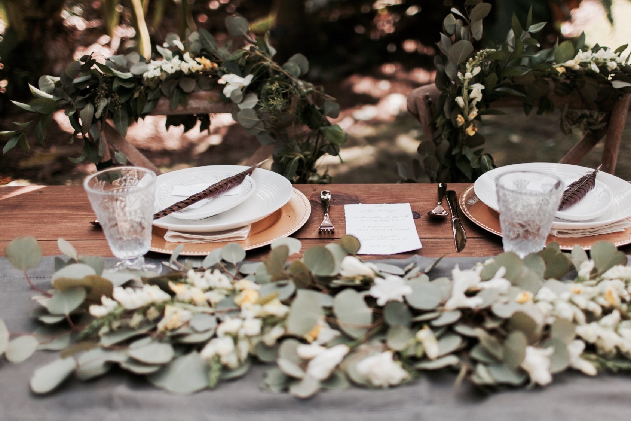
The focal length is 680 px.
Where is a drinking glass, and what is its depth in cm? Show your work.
Pixel: (125, 213)
Opposite edges: (114, 167), (138, 270)
Size in pixels = √((138 − 114)² + (270 − 167)²) = 106 px
Actual size ≈ 14.6 cm
Depth = focal length × actual size ÷ size in pixels = 680 × 14.6 ÷ 106 = 93.7 cm
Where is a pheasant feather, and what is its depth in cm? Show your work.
Pixel: (208, 192)
Opposite edges: (152, 218), (265, 159)
Size in pixels = √((265 − 152)² + (218 − 159)²) = 127 px
Actual size ≈ 20.8 cm
Depth = focal length × actual size ÷ size in pixels = 680 × 20.8 ÷ 127 = 111.4 cm
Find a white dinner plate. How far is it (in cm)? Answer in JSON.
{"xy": [568, 174], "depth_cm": 126.3}
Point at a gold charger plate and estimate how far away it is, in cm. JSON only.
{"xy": [565, 243], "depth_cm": 104.5}
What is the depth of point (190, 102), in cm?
147.9
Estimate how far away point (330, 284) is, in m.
0.89
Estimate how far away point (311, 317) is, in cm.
80.5
